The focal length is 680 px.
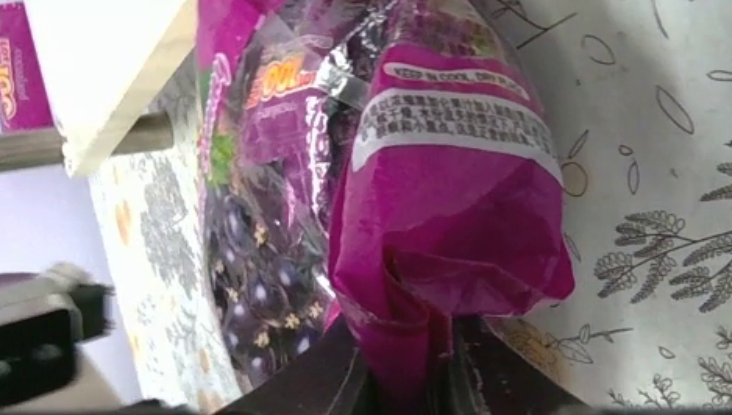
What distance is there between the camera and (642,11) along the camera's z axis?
0.145m

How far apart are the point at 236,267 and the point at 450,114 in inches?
3.09

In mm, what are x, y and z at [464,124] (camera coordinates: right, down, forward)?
(17, -15, 117)

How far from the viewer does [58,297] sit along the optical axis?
260 mm

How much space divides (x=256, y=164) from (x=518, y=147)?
0.063 metres

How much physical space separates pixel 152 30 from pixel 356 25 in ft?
0.390

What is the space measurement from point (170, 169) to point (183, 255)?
0.064 metres

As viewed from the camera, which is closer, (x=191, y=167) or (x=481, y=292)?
(x=481, y=292)

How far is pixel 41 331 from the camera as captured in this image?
258 millimetres

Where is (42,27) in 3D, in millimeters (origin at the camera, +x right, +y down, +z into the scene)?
(-191, -107, 414)

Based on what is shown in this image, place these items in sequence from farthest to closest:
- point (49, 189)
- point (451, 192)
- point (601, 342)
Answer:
point (49, 189)
point (601, 342)
point (451, 192)

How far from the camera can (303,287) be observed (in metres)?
0.148

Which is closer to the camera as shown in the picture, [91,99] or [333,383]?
[333,383]

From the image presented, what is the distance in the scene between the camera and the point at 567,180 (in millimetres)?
173

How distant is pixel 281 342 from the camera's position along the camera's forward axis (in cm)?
16.3

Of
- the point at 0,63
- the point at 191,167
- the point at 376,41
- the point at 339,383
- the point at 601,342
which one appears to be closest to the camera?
the point at 339,383

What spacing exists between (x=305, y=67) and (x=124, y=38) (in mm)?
153

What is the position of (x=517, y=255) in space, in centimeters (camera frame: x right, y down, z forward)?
(2.6, 0.8, 11.5)

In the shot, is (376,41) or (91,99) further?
(91,99)

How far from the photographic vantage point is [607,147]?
16.0 cm

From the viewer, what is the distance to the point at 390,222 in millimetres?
105

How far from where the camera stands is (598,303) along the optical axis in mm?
172

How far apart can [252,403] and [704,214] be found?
0.353 feet
